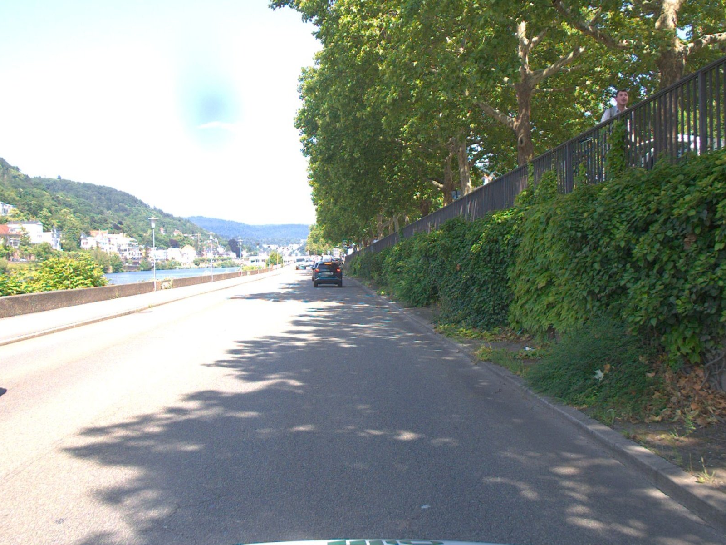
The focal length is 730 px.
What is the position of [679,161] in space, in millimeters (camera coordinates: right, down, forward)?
(2863, -956, 6701)

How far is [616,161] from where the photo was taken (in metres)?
9.32

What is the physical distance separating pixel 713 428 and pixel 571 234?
3947 mm

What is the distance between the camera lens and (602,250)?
26.0 feet

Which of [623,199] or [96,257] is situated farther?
[96,257]

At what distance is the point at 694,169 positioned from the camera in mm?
6490

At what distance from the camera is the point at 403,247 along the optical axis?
27.5m

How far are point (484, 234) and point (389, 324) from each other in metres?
3.23

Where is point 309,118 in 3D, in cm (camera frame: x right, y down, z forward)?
(-268, -729, 3645)

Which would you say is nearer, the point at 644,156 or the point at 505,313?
the point at 644,156

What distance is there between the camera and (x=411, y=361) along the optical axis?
10.3m

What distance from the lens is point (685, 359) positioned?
22.9ft

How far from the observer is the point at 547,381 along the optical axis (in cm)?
785

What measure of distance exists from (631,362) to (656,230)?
4.14 feet

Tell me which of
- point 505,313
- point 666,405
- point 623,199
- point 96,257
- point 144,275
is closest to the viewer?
point 666,405

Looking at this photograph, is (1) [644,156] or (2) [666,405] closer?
(2) [666,405]

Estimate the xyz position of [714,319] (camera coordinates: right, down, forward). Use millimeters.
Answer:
(3200, 409, 6748)

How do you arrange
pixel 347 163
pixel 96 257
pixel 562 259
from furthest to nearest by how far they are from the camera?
1. pixel 347 163
2. pixel 96 257
3. pixel 562 259

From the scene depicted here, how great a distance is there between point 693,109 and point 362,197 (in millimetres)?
42275

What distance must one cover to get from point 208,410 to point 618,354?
399cm

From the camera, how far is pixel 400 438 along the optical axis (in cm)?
590

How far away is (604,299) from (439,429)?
2963mm

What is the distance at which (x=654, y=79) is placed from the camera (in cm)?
837
